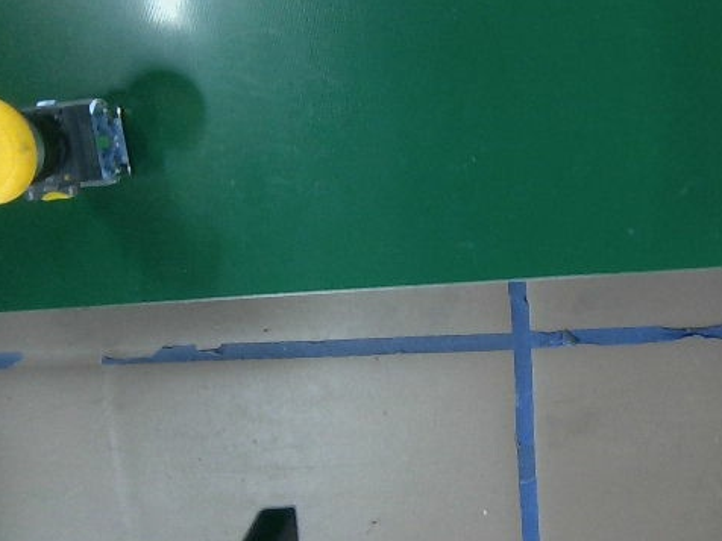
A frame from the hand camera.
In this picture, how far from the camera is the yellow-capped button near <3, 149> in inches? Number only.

10.4

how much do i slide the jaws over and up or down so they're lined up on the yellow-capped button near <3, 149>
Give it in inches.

7.2 to the left / 3.5 up

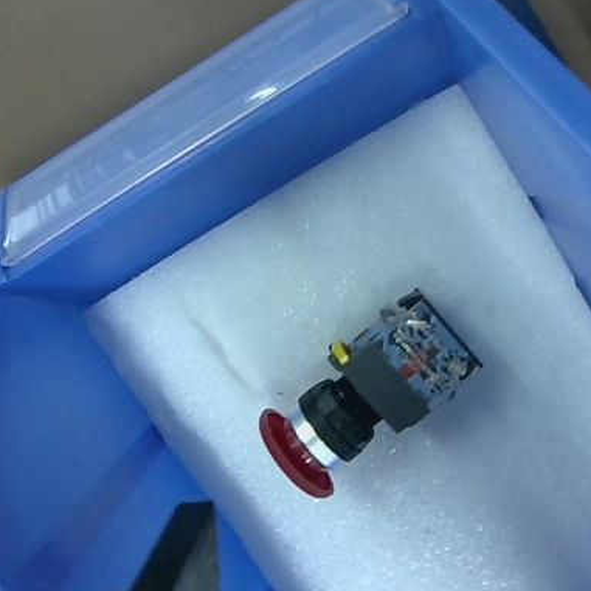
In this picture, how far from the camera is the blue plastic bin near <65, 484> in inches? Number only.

8.7

